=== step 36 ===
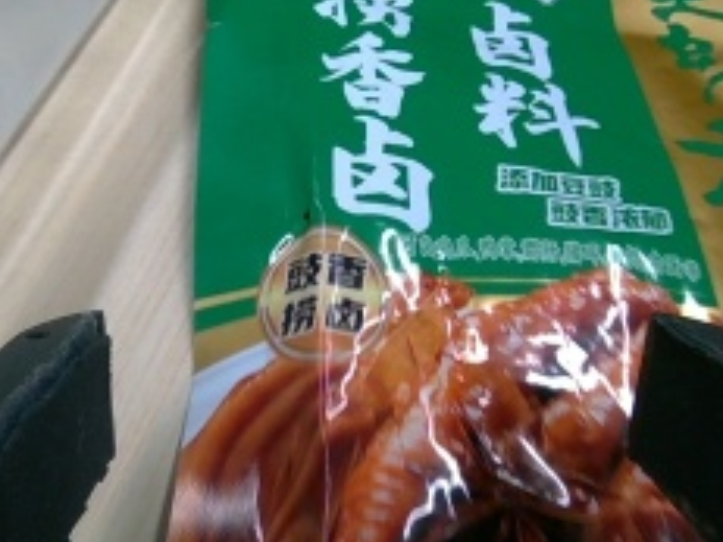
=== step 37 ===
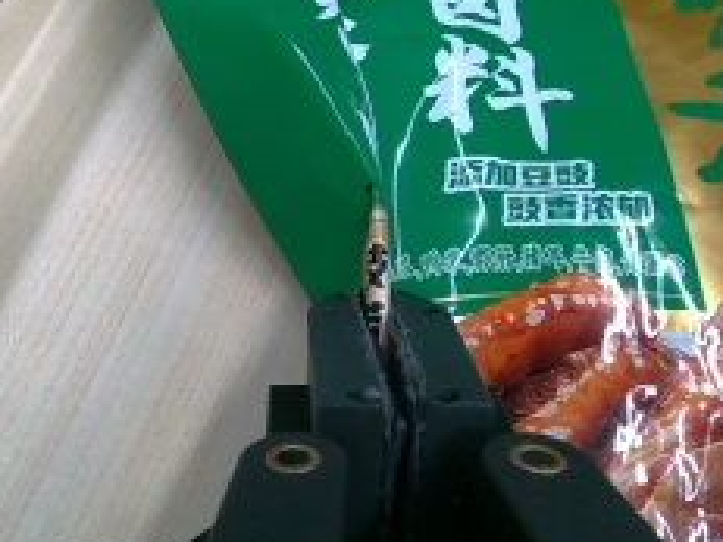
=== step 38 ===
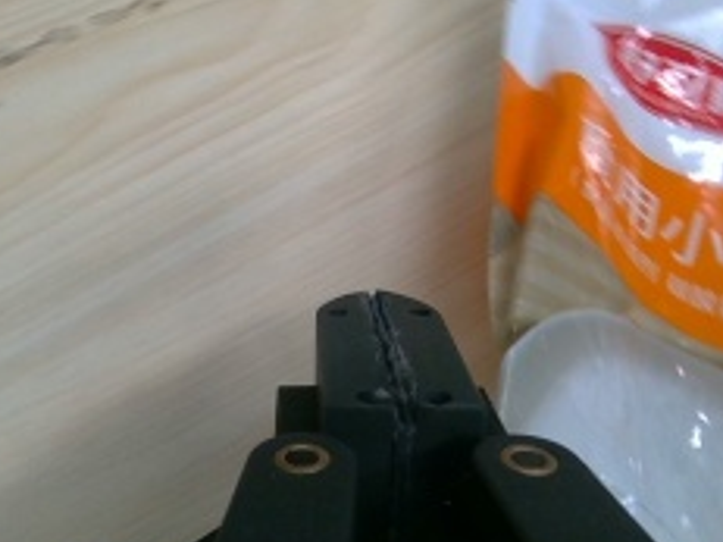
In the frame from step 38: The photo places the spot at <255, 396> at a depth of 0.137 metres.
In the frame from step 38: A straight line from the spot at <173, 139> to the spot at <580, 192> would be 0.096 metres long.
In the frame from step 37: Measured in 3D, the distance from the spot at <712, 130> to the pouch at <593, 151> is 0.027 metres.
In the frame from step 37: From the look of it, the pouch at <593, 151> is 0.129 metres from the camera.
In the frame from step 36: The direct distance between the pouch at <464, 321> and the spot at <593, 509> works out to 0.037 metres.
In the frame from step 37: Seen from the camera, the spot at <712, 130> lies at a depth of 0.137 metres.
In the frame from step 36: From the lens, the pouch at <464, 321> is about 0.123 metres away.
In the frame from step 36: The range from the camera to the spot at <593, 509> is 0.107 metres.
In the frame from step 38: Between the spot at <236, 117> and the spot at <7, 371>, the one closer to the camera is the spot at <7, 371>.
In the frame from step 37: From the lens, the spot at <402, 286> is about 0.099 metres away.
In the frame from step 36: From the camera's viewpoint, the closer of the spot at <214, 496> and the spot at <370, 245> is the spot at <214, 496>.
